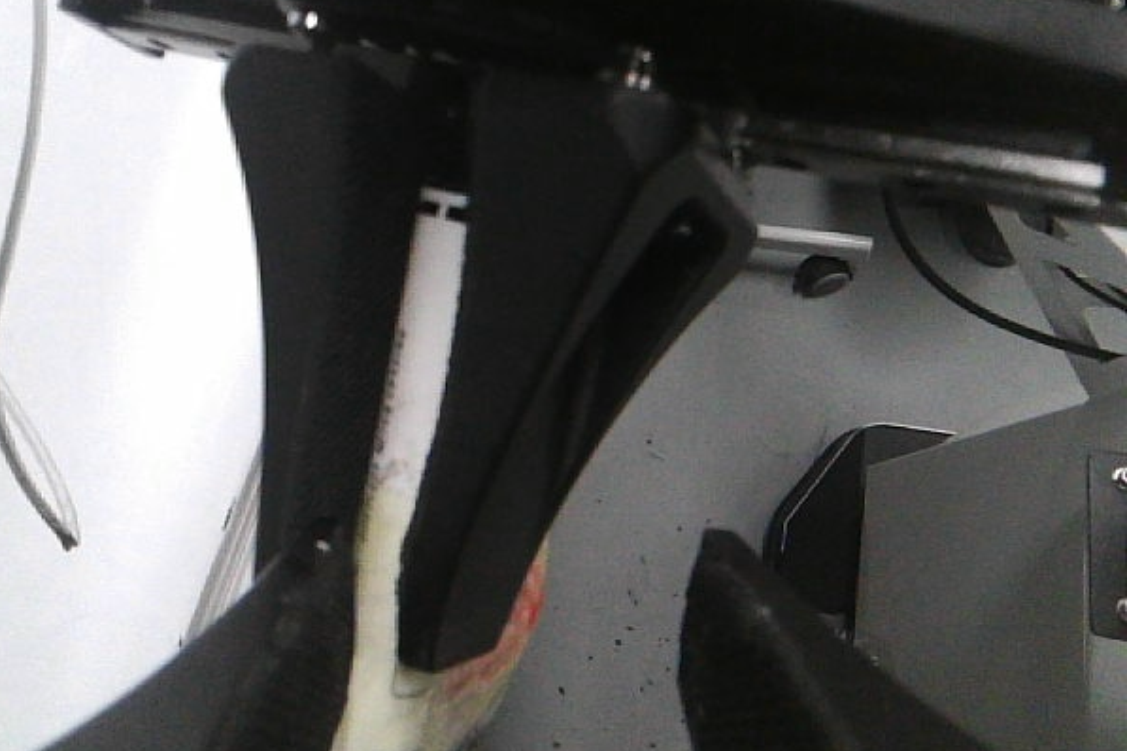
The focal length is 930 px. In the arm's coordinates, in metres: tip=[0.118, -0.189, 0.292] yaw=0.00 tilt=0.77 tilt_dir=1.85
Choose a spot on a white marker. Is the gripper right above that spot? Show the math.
White marker: pixel (393, 746)
Going straight down, the gripper lands at: (520, 594)
Error right in the image ≈ -0.015 m
Error up in the image ≈ -0.018 m
Image right, in the arm's axes = (cos(yaw), sin(yaw)) = (cos(0.00), sin(0.00)) = (1.000, 0.000)
Image up, in the arm's axes = (-sin(yaw), cos(yaw)) = (0.000, 1.000)
Move = error right * image right + error up * image up = -0.015 * (1.000, 0.000) + (-0.018) * (0.000, 1.000) = (-0.015, -0.018) m
Target = tip + move = (0.118, -0.189) + (-0.015, -0.018) = (0.103, -0.207) m
Distance to move = sqrt((-0.015)^2 + (-0.018)^2) = 0.023 m
Lined up (within 0.02 m)? 0.023 >= 0.02, so no
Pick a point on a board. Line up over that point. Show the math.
Board: pixel (99, 199)
Going straight down, the gripper lands at: (520, 594)
Error right in the image ≈ -0.170 m
Error up in the image ≈ 0.136 m
Image right, in the arm's axes = (cos(yaw), sin(yaw)) = (cos(0.00), sin(0.00)) = (1.000, 0.000)
Image up, in the arm's axes = (-sin(yaw), cos(yaw)) = (0.000, 1.000)
Move = error right * image right + error up * image up = -0.170 * (1.000, 0.000) + 0.136 * (0.000, 1.000) = (-0.170, 0.136) m
Target = tip + move = (0.118, -0.189) + (-0.170, 0.136) = (-0.052, -0.053) m
Distance to move = sqrt((-0.170)^2 + 0.136^2) = 0.218 m
Lined up before the move (within 0.02 m)? 0.218 >= 0.02, so no
